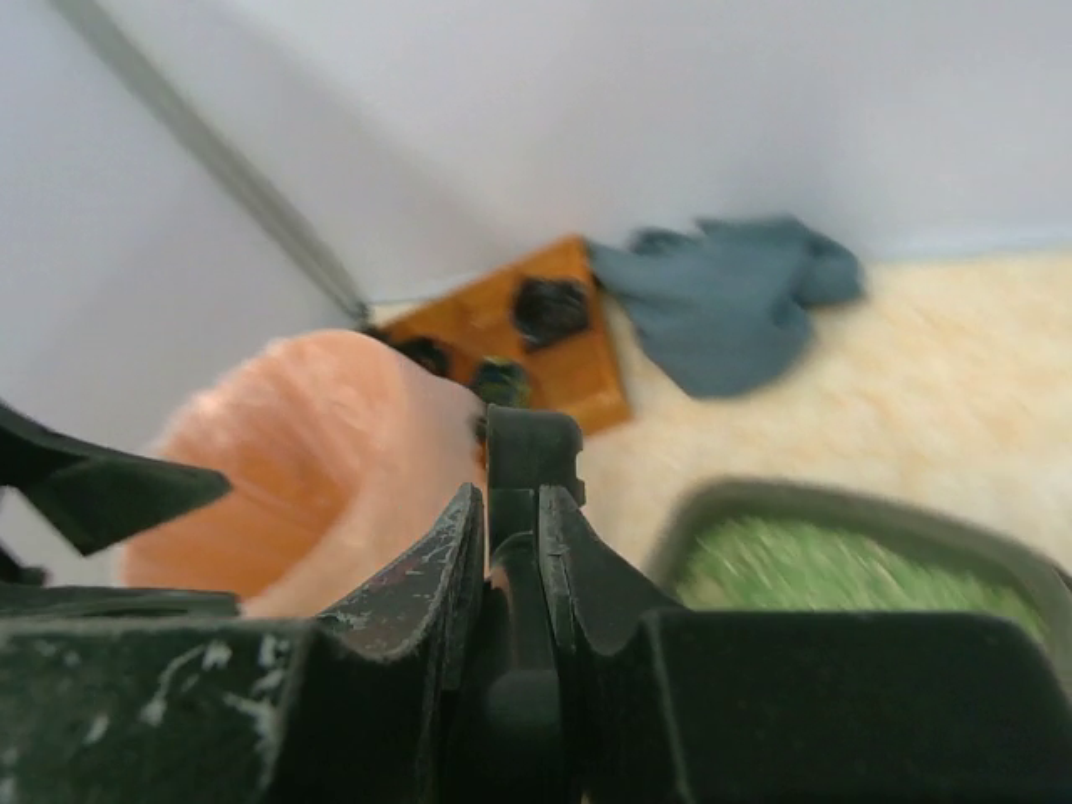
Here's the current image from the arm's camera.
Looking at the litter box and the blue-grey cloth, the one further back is the blue-grey cloth.
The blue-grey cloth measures 0.21 m across.
